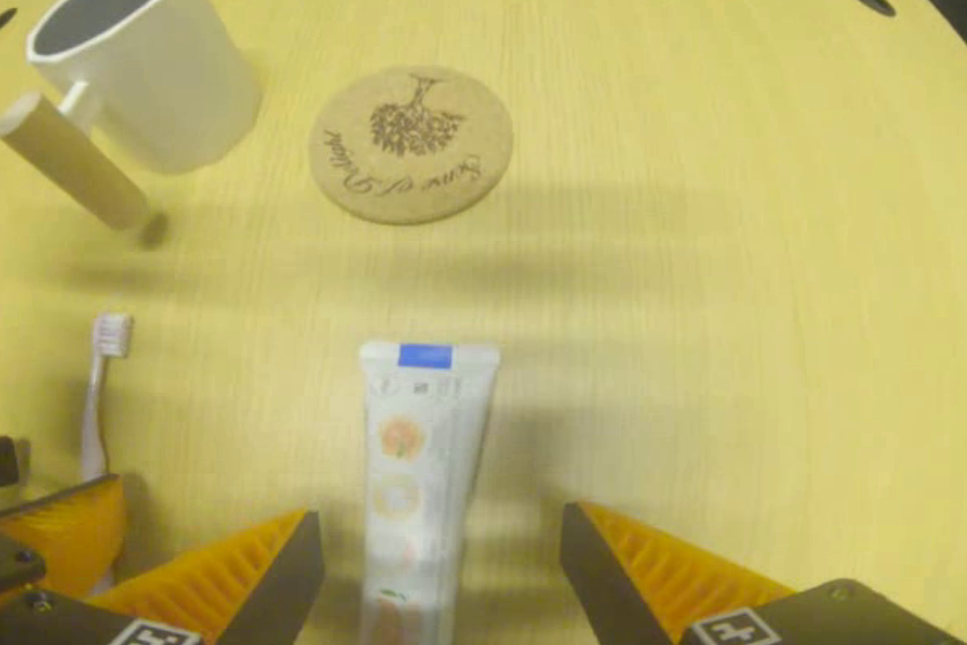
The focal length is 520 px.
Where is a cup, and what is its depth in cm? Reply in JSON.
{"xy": [128, 47], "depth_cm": 14.1}
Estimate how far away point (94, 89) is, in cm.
14.9
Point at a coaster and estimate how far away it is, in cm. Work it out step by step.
Pixel: (414, 128)
Edge pixels: (309, 145), (511, 145)
Apparent span = 511 - 309 = 202 px
Physical span ≈ 9.0 cm
Distance = focal length × physical span / apparent span = 520 × 9.0 / 202 = 23.2 cm
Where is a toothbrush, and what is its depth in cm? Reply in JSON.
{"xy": [114, 325], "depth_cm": 19.5}
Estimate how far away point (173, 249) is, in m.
0.214
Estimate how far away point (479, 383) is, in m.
0.176
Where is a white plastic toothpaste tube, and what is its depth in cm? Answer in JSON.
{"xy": [429, 379], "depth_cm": 17.5}
